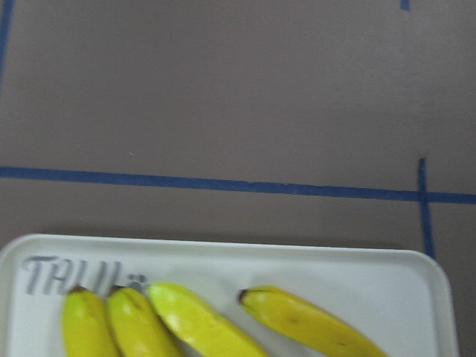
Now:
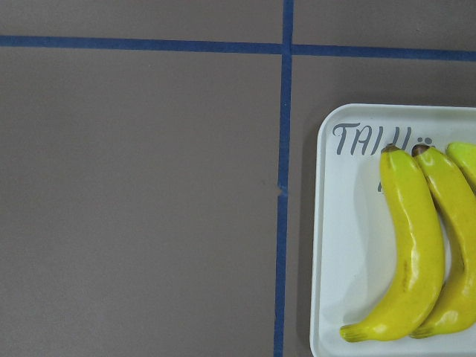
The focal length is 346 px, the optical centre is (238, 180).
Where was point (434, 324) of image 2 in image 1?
out of view
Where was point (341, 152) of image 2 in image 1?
[32, 291]
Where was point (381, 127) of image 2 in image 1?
[83, 261]
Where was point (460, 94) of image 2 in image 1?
[180, 224]
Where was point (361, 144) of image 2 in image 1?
[58, 282]
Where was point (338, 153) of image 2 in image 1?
[28, 293]
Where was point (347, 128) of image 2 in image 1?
[42, 262]
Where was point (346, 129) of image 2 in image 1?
[41, 262]
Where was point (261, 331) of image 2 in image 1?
out of view
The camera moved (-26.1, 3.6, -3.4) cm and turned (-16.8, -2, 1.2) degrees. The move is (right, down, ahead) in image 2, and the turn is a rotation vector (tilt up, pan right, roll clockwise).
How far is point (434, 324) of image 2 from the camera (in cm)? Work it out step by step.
In image 1: out of view, so can't triangulate
Depth ≈ 33.7 cm
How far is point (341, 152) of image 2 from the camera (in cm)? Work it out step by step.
In image 1: (32, 291)
Lens distortion: small
Corrected for the turn = (32, 291) rotated by (16.8, 2, -1.2) degrees = (59, 189)
Parallax in x = 59 − 341 = -282 px
Pixels from centre = 59 − 238 = -179 px
Depth = (focal length × move right − pixels from centre × move ahead) / parallax = (346 × (-26.1) − (-179) × (-3.4)) / (-282) = (-9030.6 − 608.6) / (-282) = -9639.2 / (-282) = 34.2 cm
